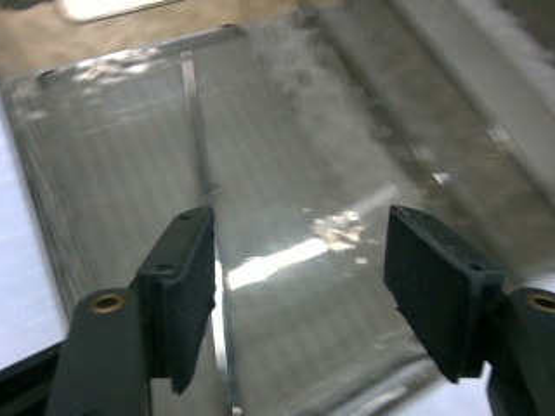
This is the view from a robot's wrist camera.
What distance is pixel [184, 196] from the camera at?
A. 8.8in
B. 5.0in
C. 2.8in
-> A
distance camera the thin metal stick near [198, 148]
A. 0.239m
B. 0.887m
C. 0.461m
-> A
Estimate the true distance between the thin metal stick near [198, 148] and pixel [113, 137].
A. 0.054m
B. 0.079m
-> A
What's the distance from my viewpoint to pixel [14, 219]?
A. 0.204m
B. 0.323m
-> A
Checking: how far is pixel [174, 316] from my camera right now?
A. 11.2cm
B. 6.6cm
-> B
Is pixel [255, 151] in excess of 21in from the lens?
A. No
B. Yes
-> A
